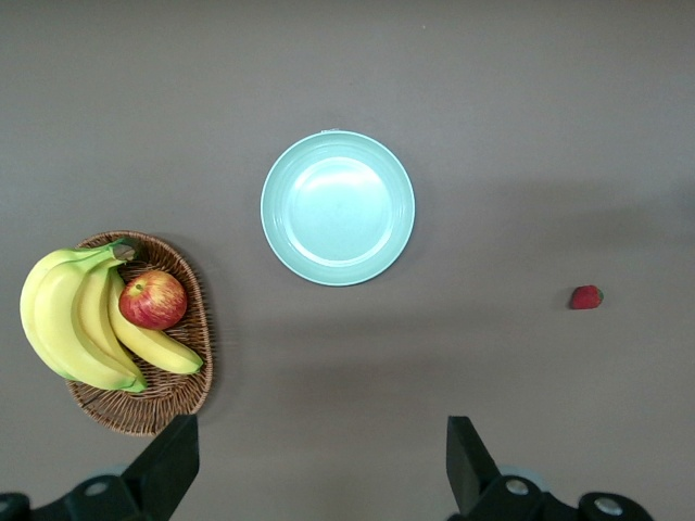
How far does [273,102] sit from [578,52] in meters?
0.397

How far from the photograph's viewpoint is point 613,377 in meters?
0.573

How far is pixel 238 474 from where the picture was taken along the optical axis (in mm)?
605

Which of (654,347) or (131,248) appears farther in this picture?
(654,347)

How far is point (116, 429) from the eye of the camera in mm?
568

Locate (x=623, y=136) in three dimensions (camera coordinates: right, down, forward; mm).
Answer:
(354, -168, 541)

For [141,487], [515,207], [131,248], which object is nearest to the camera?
[141,487]

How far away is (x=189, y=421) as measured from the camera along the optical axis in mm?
143

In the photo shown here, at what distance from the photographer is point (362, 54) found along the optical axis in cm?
54.1

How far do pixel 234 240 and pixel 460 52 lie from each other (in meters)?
0.385

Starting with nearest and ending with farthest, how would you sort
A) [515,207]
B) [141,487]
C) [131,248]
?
[141,487] < [131,248] < [515,207]

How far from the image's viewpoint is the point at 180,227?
571mm

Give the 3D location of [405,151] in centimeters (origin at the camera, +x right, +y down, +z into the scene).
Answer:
(7.2, -15.0, 55.2)

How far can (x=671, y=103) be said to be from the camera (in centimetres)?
53.6

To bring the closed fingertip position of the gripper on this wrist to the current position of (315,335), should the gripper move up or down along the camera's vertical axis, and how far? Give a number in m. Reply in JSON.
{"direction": "down", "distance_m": 0.035}

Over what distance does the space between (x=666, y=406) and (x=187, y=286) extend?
2.202ft

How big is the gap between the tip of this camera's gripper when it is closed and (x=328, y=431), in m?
0.463

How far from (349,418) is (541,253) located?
347 millimetres

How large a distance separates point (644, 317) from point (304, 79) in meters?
0.554

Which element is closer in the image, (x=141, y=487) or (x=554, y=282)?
(x=141, y=487)

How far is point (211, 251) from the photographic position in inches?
22.56

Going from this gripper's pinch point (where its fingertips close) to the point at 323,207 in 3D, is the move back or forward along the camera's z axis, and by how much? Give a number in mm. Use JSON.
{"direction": "forward", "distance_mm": 395}

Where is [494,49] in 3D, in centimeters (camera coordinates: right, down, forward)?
(18.4, -27.7, 53.6)

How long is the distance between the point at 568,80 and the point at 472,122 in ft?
0.433

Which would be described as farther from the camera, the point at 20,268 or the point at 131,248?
the point at 20,268

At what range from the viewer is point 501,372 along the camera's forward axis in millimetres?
577

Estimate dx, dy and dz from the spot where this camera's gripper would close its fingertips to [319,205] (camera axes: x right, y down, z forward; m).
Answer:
(-0.031, -0.141, 0.395)
